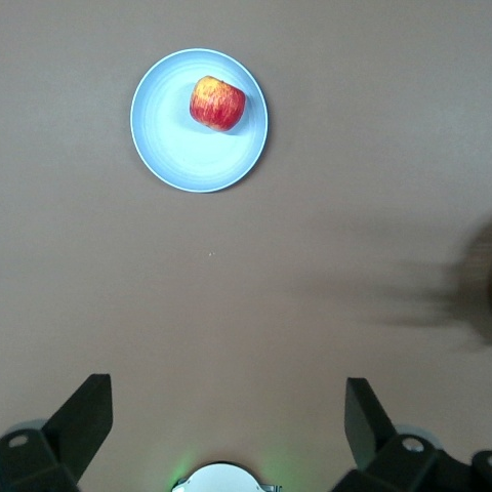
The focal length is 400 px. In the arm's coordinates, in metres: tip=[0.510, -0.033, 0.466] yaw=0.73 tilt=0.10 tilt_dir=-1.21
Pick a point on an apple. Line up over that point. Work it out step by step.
Apple: pixel (217, 101)
Going straight down, the gripper lands at: (258, 237)
Offset right in the picture ≈ -0.047 m
Offset up in the picture ≈ 0.191 m
Picture right, in the arm's axes = (cos(yaw), sin(yaw)) = (cos(0.73), sin(0.73)) = (0.745, 0.667)
Picture up, in the arm's axes = (-sin(yaw), cos(yaw)) = (-0.667, 0.745)
Move = offset right * picture right + offset up * picture up = -0.047 * (0.745, 0.667) + 0.191 * (-0.667, 0.745) = (-0.162, 0.111) m
Goal = tip + move = (0.510, -0.033) + (-0.162, 0.111) = (0.348, 0.078) m
Distance to move = sqrt((-0.162)^2 + 0.111^2) = 0.196 m
Lined up before moving (within 0.02 m)? 0.196 >= 0.02, so no
